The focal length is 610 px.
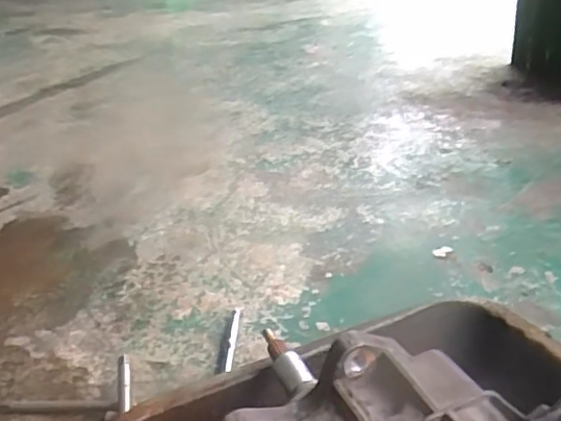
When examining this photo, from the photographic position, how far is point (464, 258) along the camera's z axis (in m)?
0.921

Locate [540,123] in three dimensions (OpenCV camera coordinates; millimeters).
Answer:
(563, -188, 1333)

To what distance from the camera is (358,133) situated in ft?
4.667

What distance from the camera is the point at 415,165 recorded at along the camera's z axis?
4.077 feet

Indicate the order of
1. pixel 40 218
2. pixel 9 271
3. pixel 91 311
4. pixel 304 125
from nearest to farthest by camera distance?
pixel 91 311 < pixel 9 271 < pixel 40 218 < pixel 304 125

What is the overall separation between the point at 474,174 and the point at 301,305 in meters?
0.508

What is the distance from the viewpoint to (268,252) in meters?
0.987

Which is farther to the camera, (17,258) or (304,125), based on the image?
(304,125)

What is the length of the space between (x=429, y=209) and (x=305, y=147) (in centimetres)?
40.5

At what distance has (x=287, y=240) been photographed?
102.5cm

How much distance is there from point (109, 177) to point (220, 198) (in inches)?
11.82

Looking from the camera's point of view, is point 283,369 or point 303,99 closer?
point 283,369

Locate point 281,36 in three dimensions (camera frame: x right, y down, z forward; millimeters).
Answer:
(4, -668, 2359)

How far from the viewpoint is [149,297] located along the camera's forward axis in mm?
894

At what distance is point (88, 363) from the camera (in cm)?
77.2

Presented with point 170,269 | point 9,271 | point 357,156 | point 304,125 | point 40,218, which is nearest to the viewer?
point 170,269

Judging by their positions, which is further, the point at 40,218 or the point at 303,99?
the point at 303,99

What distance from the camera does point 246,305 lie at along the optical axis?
2.832 feet

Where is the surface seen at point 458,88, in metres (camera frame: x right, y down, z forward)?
(0.487, -0.335, 1.681)

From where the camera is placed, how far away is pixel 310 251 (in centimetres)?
97.9

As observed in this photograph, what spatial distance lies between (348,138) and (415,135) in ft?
0.496

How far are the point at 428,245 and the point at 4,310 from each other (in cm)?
66.7

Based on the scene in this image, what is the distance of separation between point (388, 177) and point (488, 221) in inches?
9.47
